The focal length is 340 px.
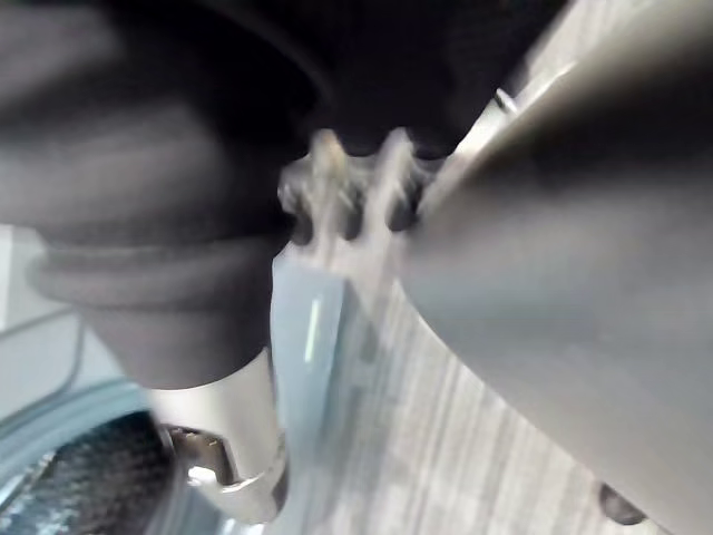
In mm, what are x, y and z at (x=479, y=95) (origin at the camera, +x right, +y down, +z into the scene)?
(27, -37, 68)

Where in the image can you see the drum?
(67, 479)

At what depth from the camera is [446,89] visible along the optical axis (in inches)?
2.54

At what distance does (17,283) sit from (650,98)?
226 mm

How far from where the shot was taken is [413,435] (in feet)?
2.05

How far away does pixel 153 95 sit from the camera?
0.127 feet

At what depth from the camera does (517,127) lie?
73 millimetres

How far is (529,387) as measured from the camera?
0.09 m

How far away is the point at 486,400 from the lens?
58.4 cm

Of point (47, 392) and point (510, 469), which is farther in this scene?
point (510, 469)

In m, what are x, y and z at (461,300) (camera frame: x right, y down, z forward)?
(0.032, 0.005, 0.094)

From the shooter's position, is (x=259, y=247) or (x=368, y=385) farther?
(x=368, y=385)

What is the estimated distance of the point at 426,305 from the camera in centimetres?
11.2

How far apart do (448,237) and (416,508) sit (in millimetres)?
681

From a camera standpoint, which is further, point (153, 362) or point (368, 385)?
point (368, 385)

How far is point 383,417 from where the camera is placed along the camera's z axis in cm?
64.4

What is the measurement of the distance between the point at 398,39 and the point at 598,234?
44mm

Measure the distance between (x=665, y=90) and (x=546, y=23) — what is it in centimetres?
3.3
